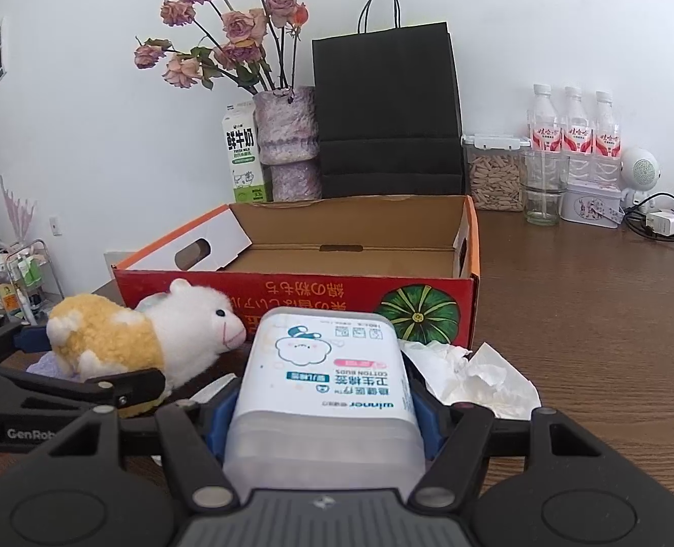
how far away is the surface at (245, 248) from the camera in this shot
Round it.
=> I'd say 21 in.
Depth to the surface at (587, 363), please. Round it.
=> Around 9 in.
How much farther than the tub @ (325, 387) is the surface at (573, 93) from the camera? Round it.
=> About 16 in further away.
dist the tub @ (325, 387) to the surface at (242, 189)? Round it.
=> About 29 in.
Please estimate how far the surface at (323, 184) lies from the surface at (565, 366). Round it.
=> Close to 22 in.
please estimate depth for the surface at (242, 189)
Round it.
=> That's 31 in.
What's the distance between the surface at (573, 93) and the surface at (575, 144)? Round it.
=> Estimated: 4 in.
Which is the far one, the surface at (323, 184) or the surface at (565, 366)?
=> The farther one is the surface at (323, 184).
